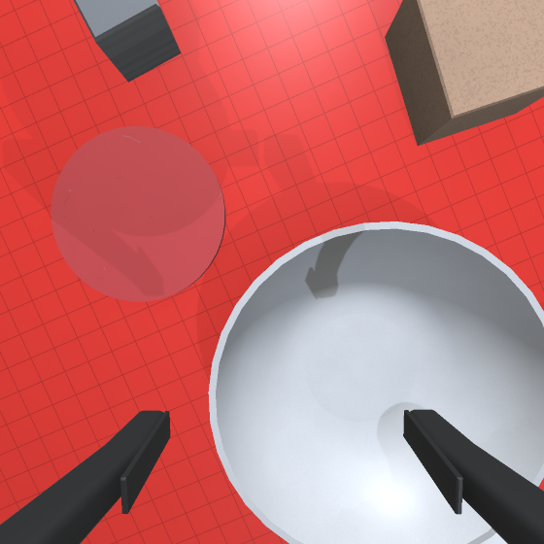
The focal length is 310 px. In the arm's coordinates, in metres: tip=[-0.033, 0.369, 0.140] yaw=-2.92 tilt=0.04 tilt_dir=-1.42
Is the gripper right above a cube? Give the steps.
Cube: at (130, 33)
Spot straight below the gripper: (281, 359)
Offset right in the image ≈ -0.068 m
Offset up in the image ≈ 0.158 m
Image right, in the arm's axes = (cos(yaw), sin(yaw)) = (cos(-2.92), sin(-2.92)) = (-0.976, -0.220)
Image up, in the arm's axes = (-sin(yaw), cos(yaw)) = (0.220, -0.976)
Move = offset right · image right + offset up · image up = -0.068 · (-0.976, -0.220) + 0.158 · (0.220, -0.976) = (0.101, -0.139) m
New position = tip + move = (-0.033, 0.369) + (0.101, -0.139) = (0.068, 0.230) m
Distance to move = √(0.101² + (-0.139)²) = 0.172 m
Lined up (within 0.02 m)? 0.172 ≥ 0.02, so no
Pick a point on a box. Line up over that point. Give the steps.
Box: at (466, 61)
Spot straight below the gripper: (281, 359)
Offset right in the image ≈ 0.080 m
Offset up in the image ≈ 0.138 m
Image right, in the arm's axes = (cos(yaw), sin(yaw)) = (cos(-2.92), sin(-2.92)) = (-0.976, -0.220)
Image up, in the arm's axes = (-sin(yaw), cos(yaw)) = (0.220, -0.976)
Move = offset right · image right + offset up · image up = 0.080 · (-0.976, -0.220) + 0.138 · (0.220, -0.976) = (-0.048, -0.152) m
New position = tip + move = (-0.033, 0.369) + (-0.048, -0.152) = (-0.081, 0.217) m
Distance to move = √((-0.048)² + (-0.152)²) = 0.159 m
Lined up to begin with (within 0.02 m)? 0.159 ≥ 0.02, so no
